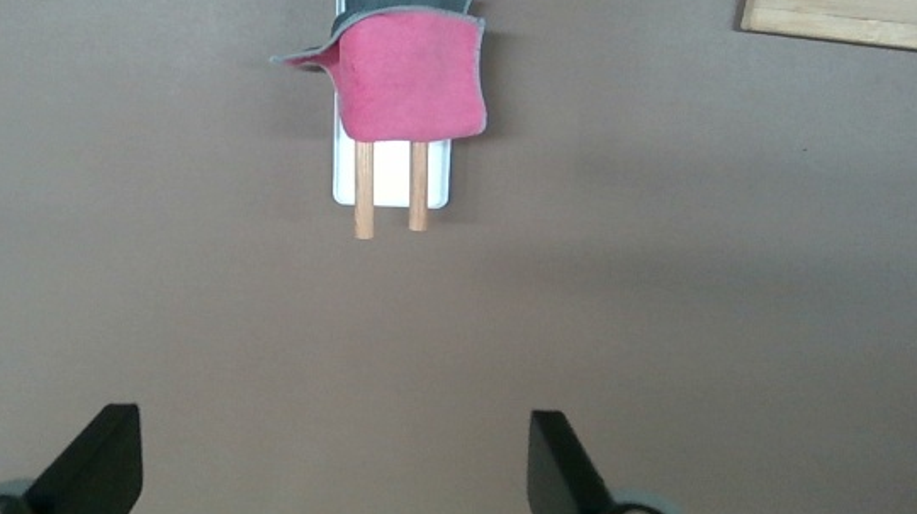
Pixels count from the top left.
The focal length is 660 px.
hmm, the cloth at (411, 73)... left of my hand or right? right
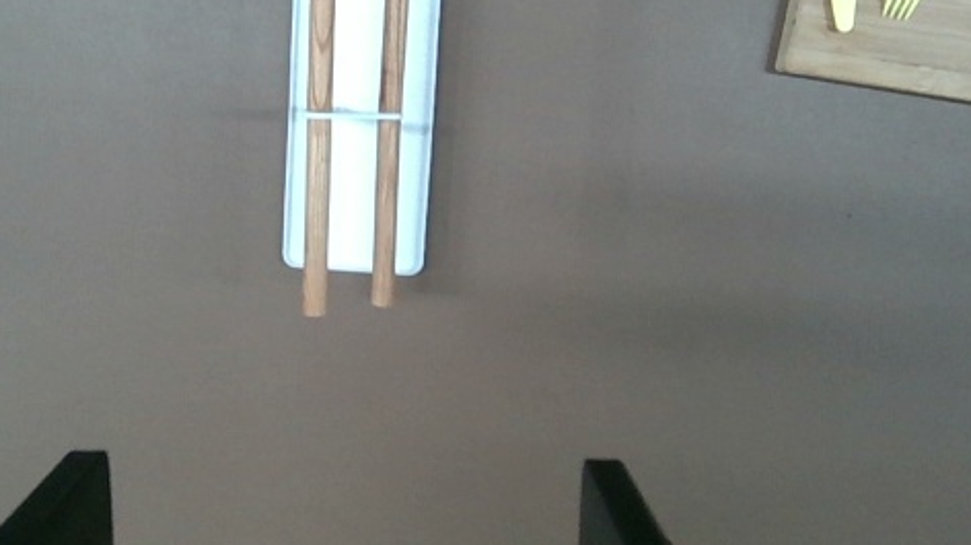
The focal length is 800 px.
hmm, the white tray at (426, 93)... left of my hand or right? right
